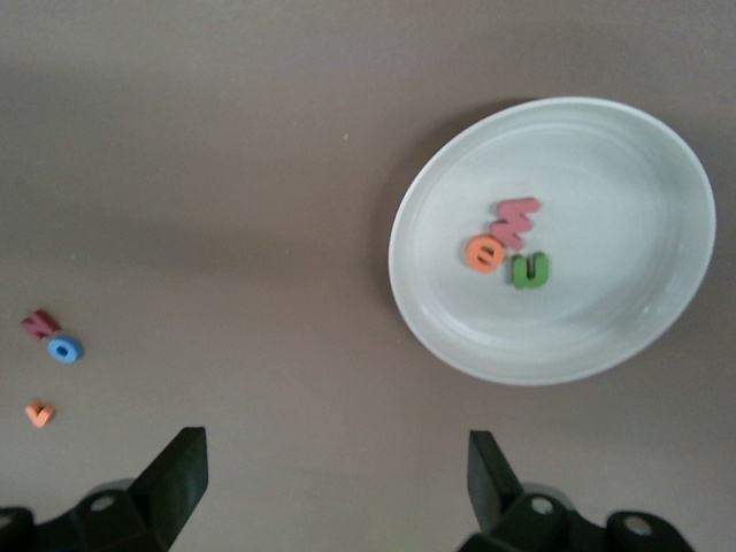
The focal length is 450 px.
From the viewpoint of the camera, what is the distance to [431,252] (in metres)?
0.308

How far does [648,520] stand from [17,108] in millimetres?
400

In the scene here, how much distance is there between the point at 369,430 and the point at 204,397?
15.4 centimetres

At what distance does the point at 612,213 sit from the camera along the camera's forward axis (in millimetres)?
285

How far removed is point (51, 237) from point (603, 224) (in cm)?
40.6

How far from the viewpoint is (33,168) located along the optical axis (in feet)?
1.046

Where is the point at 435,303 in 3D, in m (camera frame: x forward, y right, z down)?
(0.324, 0.047, 0.018)

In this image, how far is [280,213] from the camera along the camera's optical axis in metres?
0.314

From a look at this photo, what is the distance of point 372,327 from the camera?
0.351m

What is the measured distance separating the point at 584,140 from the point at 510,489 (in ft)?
0.726

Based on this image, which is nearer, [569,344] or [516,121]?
[516,121]

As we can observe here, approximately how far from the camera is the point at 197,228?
327 millimetres

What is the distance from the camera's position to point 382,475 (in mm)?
428

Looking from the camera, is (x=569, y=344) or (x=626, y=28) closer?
(x=626, y=28)

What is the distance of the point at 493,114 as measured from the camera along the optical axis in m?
0.246

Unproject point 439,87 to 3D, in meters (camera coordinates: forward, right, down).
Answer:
(0.266, 0.041, -0.114)

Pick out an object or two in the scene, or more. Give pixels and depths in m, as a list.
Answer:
- beige plate (620, 185): 0.276 m

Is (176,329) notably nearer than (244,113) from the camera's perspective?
No
